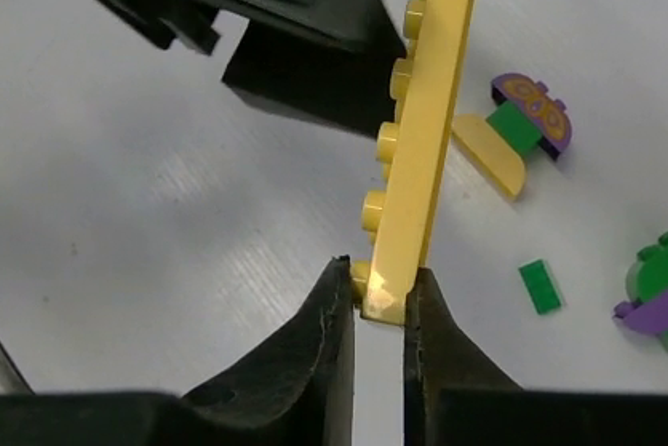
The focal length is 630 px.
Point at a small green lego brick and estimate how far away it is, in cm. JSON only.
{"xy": [537, 275], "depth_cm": 39.6}
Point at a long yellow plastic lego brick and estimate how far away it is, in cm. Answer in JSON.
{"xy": [398, 215], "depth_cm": 13.2}
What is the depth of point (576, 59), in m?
0.419
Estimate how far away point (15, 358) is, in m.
0.443
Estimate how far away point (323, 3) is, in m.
0.129
